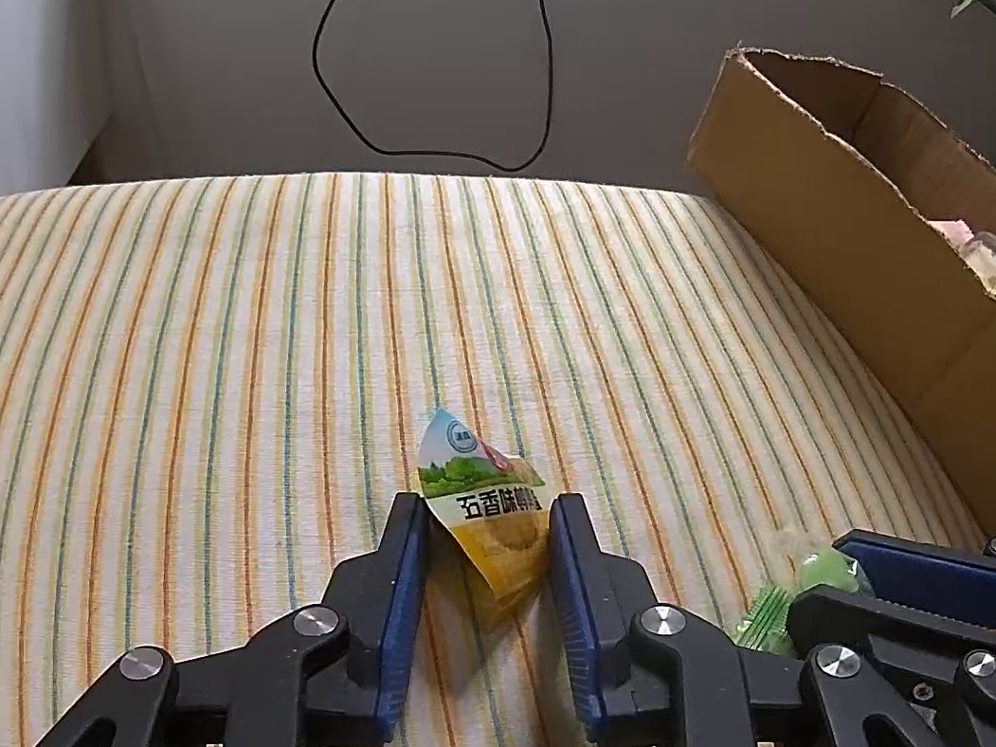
**Question:** Range to the yellow candy packet?
**Answer:** About 4.3 inches.

**Question:** Please compute the straight-line distance between the yellow candy packet at column 481, row 494 and the cardboard box at column 819, row 156.
**Answer:** About 6.6 inches.

**Question:** What is the real-world size of the yellow candy packet at its longest?
**Answer:** About 1.6 inches.

